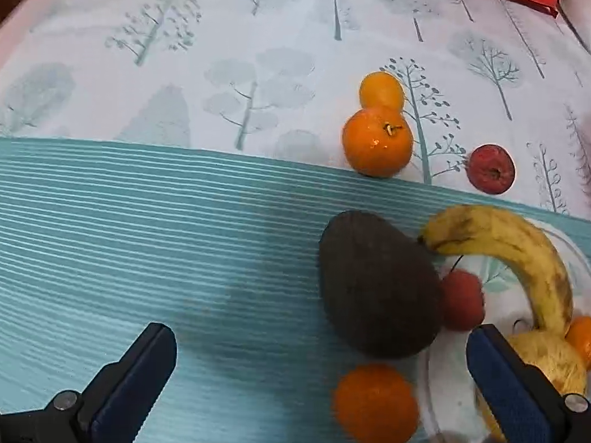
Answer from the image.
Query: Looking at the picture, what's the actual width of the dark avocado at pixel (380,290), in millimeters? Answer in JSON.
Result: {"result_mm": 56}
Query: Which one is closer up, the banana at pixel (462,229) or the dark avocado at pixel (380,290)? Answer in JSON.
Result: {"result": "dark avocado"}
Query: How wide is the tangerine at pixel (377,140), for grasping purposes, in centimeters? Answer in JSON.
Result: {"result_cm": 4.3}
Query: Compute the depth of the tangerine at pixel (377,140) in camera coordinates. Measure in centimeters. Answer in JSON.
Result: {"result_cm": 19.4}
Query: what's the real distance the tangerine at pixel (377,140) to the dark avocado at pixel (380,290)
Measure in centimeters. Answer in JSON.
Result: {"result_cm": 9.2}
